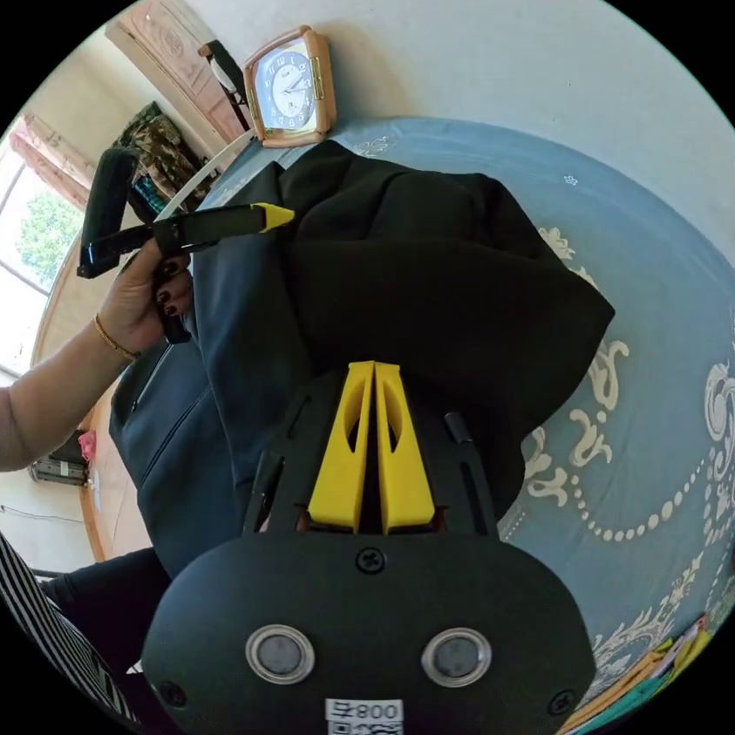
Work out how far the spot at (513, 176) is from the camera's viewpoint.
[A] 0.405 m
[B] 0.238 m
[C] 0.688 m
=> B
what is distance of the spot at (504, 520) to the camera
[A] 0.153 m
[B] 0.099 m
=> A
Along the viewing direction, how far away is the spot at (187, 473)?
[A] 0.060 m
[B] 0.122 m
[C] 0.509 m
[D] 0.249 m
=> D
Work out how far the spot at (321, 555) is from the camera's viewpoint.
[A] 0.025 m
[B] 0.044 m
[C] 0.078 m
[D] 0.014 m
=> B
